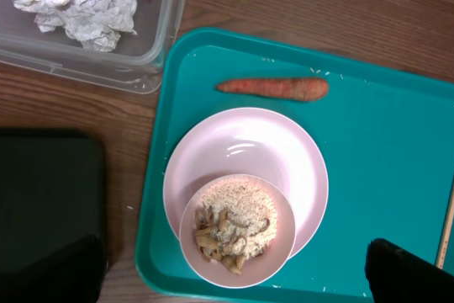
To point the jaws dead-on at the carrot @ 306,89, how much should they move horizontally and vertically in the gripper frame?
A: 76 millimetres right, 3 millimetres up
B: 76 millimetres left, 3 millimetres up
A
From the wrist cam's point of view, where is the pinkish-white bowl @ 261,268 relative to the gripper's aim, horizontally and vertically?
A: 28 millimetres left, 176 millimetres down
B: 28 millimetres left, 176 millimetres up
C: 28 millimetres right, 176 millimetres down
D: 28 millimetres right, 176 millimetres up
C
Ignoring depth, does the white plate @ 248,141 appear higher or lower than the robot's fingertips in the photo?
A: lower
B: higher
B
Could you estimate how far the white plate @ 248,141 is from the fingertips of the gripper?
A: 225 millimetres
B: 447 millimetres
A
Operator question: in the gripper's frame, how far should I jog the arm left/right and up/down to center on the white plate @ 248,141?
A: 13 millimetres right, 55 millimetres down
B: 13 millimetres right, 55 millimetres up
A
